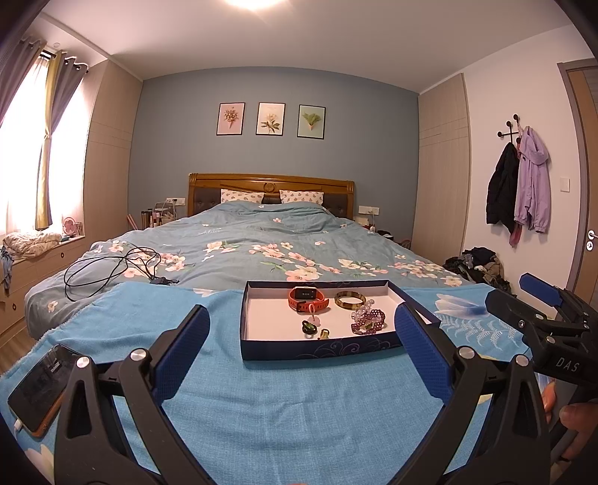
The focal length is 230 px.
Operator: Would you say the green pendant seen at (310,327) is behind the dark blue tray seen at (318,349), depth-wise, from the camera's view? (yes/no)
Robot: yes
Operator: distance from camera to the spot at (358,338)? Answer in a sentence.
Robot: That's 0.27 m.
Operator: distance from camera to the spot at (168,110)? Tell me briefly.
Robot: Depth: 2.11 m.
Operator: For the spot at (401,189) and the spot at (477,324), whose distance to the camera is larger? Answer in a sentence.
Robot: That would be the spot at (401,189).
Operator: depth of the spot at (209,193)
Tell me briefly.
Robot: Around 2.28 m.
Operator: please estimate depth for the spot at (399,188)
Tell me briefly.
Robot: About 2.56 m from the camera.
